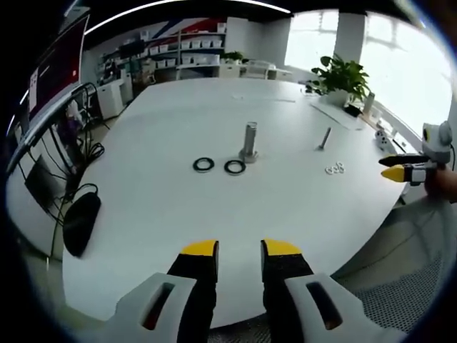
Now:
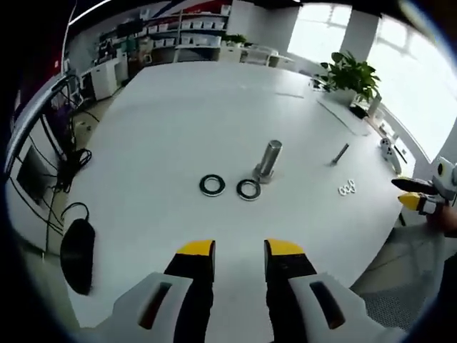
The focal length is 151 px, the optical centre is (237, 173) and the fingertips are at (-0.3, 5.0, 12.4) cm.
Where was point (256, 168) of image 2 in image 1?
[242, 151]
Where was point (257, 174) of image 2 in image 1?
[242, 155]
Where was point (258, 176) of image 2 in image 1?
[243, 156]
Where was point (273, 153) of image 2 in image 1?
[252, 134]
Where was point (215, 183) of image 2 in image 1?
[206, 163]
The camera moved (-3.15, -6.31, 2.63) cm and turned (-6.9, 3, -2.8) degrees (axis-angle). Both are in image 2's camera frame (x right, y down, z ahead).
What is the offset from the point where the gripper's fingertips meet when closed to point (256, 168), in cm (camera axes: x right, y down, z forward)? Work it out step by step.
Match in image 1: (242, 151)
Lens distortion: small
Corrected for the turn = (242, 151) rotated by (6.9, -3, 2.8) degrees = (236, 132)
Shift in y = 132 - 168 = -36 px
Pixels from centre = 132 - 173 = -41 px
Depth = (focal length · move down - pixels from centre · move ahead) / shift = (151 · (-6.31) - (-41) · 2.63) / (-36) = (-952.81 - (-107.83)) / (-36) = -844.98 / (-36) = 23.5 cm
Right of the camera = (x - centre x) · depth / focal length = (256 - 237) · 23.5 / 151 = 3.0 cm
Down from the camera = (y - centre y) · depth / focal length = (168 - 173) · 23.5 / 151 = -0.8 cm
From the fingertips = (right, down, depth) - fingertips = (3.0, -0.8, 23.5) - (-0.3, 5.0, 12.4) = (3.3, -5.8, 11.1) cm
Would closing now pinch that exact spot? no
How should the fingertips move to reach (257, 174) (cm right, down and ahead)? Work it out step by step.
Match in image 1: (242, 155)
Lens distortion: small
Corrected for the turn = (242, 155) rotated by (6.9, -3, 2.8) degrees = (235, 136)
Shift in y = 136 - 174 = -38 px
Pixels from centre = 136 - 173 = -37 px
Depth = (focal length · move down - pixels from centre · move ahead) / shift = (151 · (-6.31) - (-37) · 2.63) / (-38) = (-952.81 - (-97.31)) / (-38) = -855.5 / (-38) = 22.5 cm
Right of the camera ≈ 2.9 cm
Down from the camera ≈ 0.0 cm
From the fingertips = (right, down, depth) - fingertips = (2.9, 0.0, 22.5) - (-0.3, 5.0, 12.4) = (3.2, -5.0, 10.1) cm
Would closing now pinch that exact spot? no
